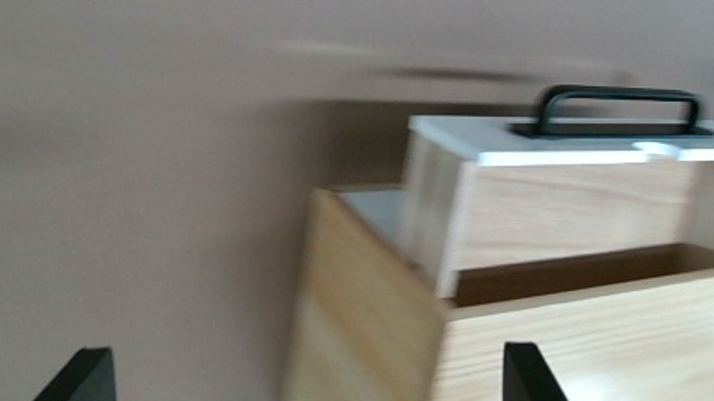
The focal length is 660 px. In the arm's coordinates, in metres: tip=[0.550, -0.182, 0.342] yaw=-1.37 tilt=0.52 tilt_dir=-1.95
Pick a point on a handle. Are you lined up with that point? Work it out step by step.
Handle: at (557, 93)
Spot straight below the gripper: (122, 41)
Error right in the picture ≈ 0.266 m
Error up in the picture ≈ -0.038 m
Picture right, in the arm's axes = (cos(yaw), sin(yaw)) = (cos(-1.37), sin(-1.37)) = (0.199, -0.980)
Picture up, in the arm's axes = (-sin(yaw), cos(yaw)) = (0.980, 0.199)
Move = error right * picture right + error up * picture up = 0.266 * (0.199, -0.980) + (-0.038) * (0.980, 0.199) = (0.016, -0.268) m
Goal = tip + move = (0.550, -0.182) + (0.016, -0.268) = (0.566, -0.450) m
Length of the move = sqrt(0.016^2 + (-0.268)^2) = 0.268 m
Lined up (within 0.02 m)? 0.268 >= 0.02, so no
